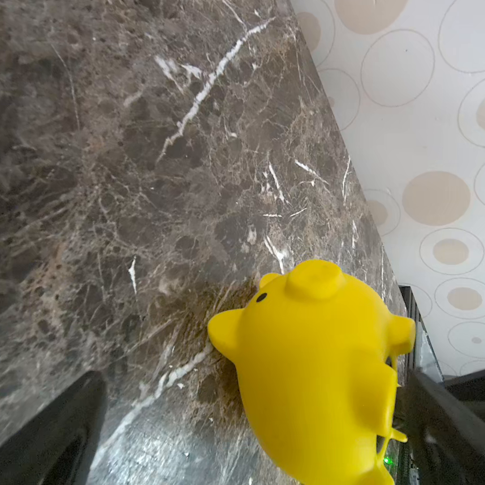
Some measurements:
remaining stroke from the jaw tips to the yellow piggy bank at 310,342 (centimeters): 4.5
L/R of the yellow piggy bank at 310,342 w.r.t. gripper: right
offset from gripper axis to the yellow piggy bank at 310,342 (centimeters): right 2.8 and down 3.3
